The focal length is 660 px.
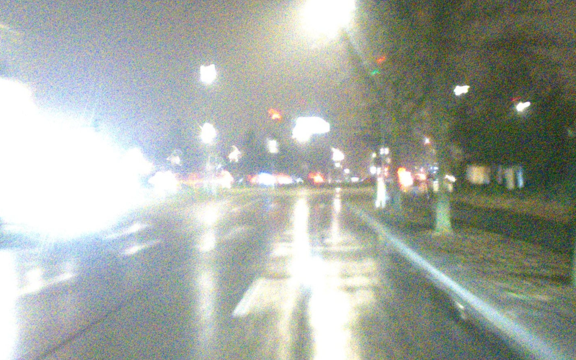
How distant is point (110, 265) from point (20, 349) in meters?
6.22

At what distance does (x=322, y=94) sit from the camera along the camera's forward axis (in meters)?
53.6

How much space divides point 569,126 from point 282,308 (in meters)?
21.1

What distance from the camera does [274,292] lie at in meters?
9.54

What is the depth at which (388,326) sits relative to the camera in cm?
731

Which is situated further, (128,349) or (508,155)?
(508,155)

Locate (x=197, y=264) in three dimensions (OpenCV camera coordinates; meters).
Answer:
(-1.73, 1.55, 12.77)

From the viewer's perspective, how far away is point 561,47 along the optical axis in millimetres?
15633

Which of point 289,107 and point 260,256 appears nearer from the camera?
point 260,256

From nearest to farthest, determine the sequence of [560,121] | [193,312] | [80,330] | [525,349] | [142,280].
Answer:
[525,349] → [80,330] → [193,312] → [142,280] → [560,121]

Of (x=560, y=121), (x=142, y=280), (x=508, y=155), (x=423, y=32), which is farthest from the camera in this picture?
(x=508, y=155)

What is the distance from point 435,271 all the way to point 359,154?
42.4 m

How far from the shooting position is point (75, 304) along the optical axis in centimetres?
880

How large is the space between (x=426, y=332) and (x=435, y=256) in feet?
19.2

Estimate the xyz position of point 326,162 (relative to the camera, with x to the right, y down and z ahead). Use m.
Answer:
(3.17, -1.36, 53.95)

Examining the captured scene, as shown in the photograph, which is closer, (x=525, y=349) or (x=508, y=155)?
(x=525, y=349)

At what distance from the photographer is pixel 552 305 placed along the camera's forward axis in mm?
7526

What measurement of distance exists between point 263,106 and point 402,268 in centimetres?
4252

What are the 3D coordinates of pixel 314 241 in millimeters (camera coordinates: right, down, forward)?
(2165, 4820, 54205)

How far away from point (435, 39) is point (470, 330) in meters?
12.0

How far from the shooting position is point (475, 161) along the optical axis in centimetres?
3743

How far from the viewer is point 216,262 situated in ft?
43.8

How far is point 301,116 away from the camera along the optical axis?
2119 inches
